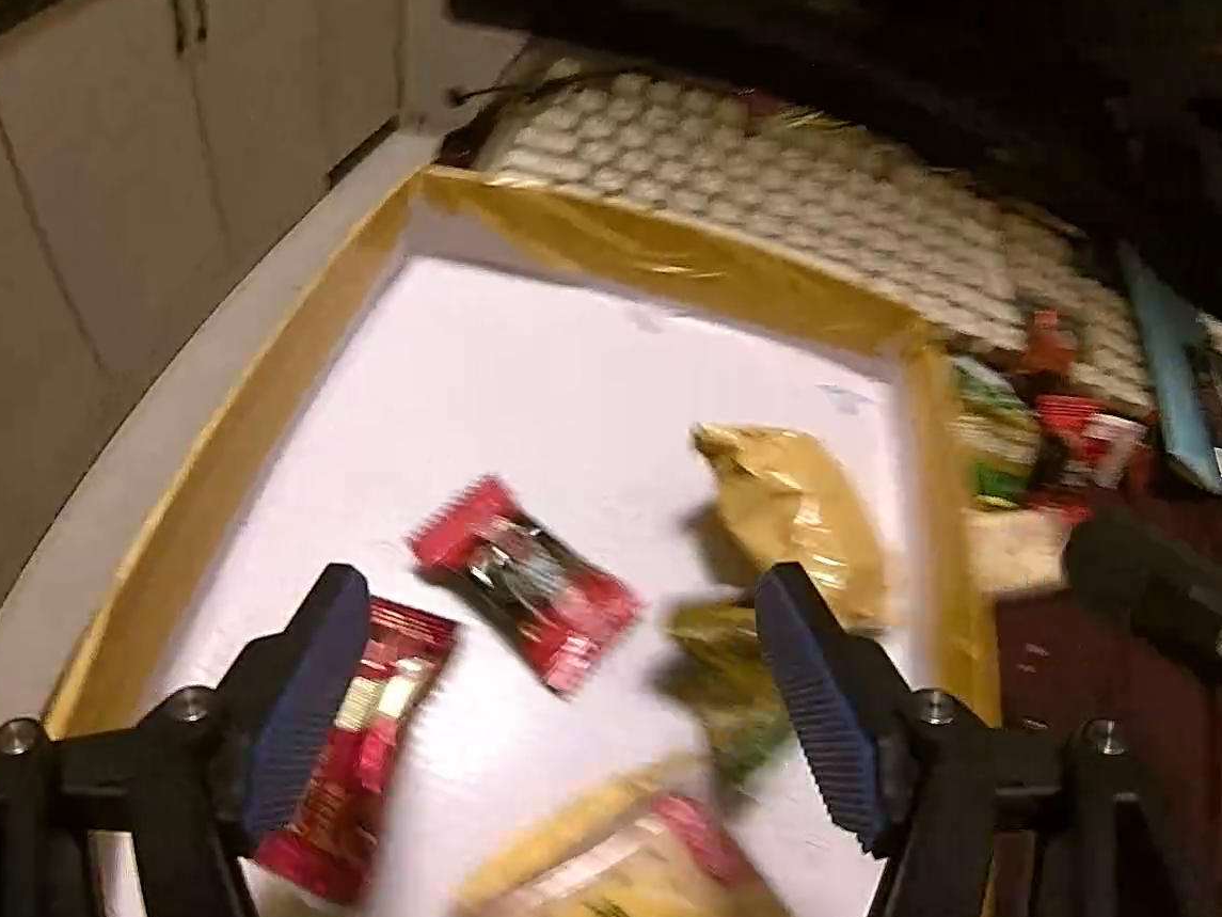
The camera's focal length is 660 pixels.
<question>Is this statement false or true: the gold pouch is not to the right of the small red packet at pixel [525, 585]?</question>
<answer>false</answer>
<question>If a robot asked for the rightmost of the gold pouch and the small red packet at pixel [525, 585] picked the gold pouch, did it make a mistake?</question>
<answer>no</answer>
